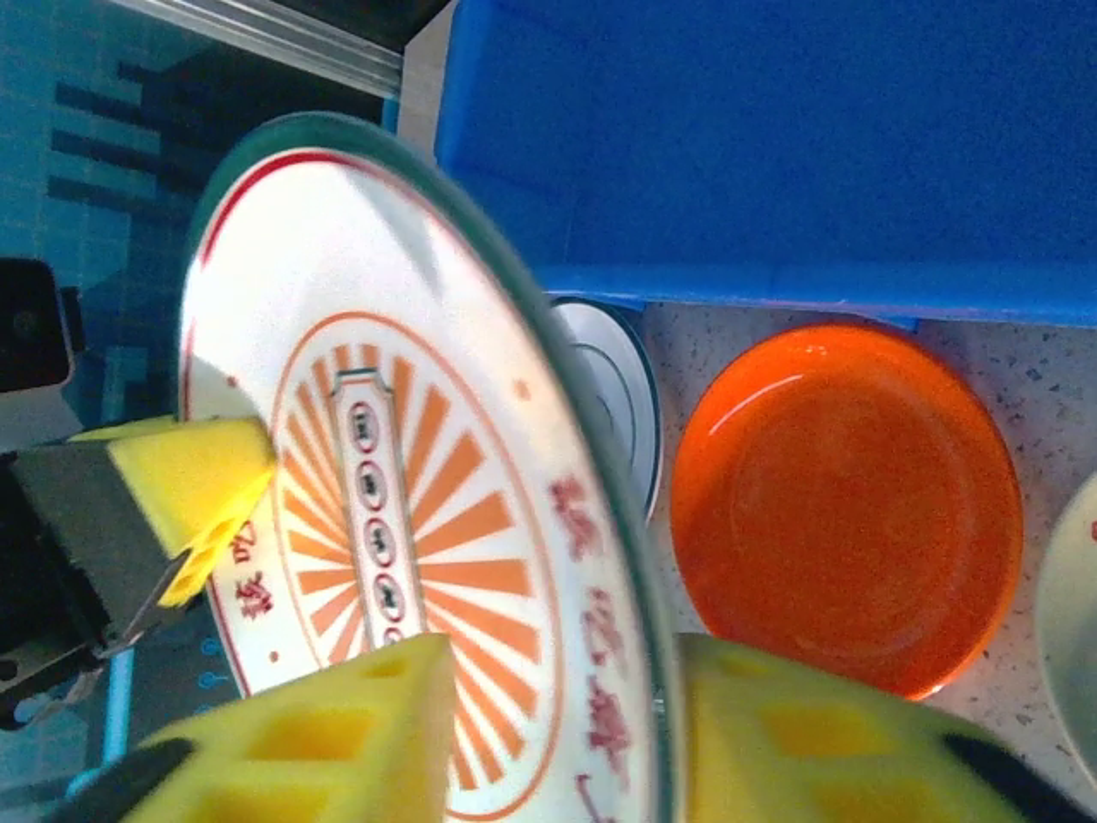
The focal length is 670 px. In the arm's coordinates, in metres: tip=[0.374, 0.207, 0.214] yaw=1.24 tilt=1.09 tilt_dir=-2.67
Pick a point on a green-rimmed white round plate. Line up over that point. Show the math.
Green-rimmed white round plate: pixel (451, 498)
Where the gripper would land: (580, 665)
Offset right in the image ≈ -0.033 m
Offset up in the image ≈ 0.027 m
Image right, in the arm's axes = (cos(yaw), sin(yaw)) = (cos(1.24), sin(1.24)) = (0.325, 0.946)
Image up, in the arm's axes = (-sin(yaw), cos(yaw)) = (-0.946, 0.325)
Move = offset right * image right + offset up * image up = -0.033 * (0.325, 0.946) + 0.027 * (-0.946, 0.325) = (-0.036, -0.022) m
New position = tip + move = (0.374, 0.207) + (-0.036, -0.022) = (0.338, 0.185) m
Length of the move = sqrt((-0.036)^2 + (-0.022)^2) = 0.042 m
Already lined up (within 0.02 m)? 0.042 >= 0.02, so no
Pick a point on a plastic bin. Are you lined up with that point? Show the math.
Plastic bin: pixel (869, 158)
Where the gripper would land: (580, 665)
Offset right in the image ≈ -0.043 m, after correcting for the viewing angle (in raw pixels, the point is right of the landing spot)
Offset up in the image ≈ 0.172 m
Image right, in the arm's axes = (cos(yaw), sin(yaw)) = (cos(1.24), sin(1.24)) = (0.325, 0.946)
Image up, in the arm's axes = (-sin(yaw), cos(yaw)) = (-0.946, 0.325)
Move = offset right * image right + offset up * image up = -0.043 * (0.325, 0.946) + 0.172 * (-0.946, 0.325) = (-0.177, 0.015) m
New position = tip + move = (0.374, 0.207) + (-0.177, 0.015) = (0.197, 0.222) m
Length of the move = sqrt((-0.177)^2 + 0.015^2) = 0.178 m
Lined up (within 0.02 m)? 0.178 >= 0.02, so no
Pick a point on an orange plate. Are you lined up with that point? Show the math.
Orange plate: pixel (847, 498)
Where the gripper would land: (580, 665)
Offset right in the image ≈ -0.072 m, after correcting for the viewing angle (in raw pixels, the point is right of the landing spot)
Offset up in the image ≈ 0.038 m
Image right, in the arm's axes = (cos(yaw), sin(yaw)) = (cos(1.24), sin(1.24)) = (0.325, 0.946)
Image up, in the arm's axes = (-sin(yaw), cos(yaw)) = (-0.946, 0.325)
Move = offset right * image right + offset up * image up = -0.072 * (0.325, 0.946) + 0.038 * (-0.946, 0.325) = (-0.059, -0.056) m
New position = tip + move = (0.374, 0.207) + (-0.059, -0.056) = (0.315, 0.151) m
Length of the move = sqrt((-0.059)^2 + (-0.056)^2) = 0.081 m
Lined up (within 0.02 m)? 0.081 >= 0.02, so no
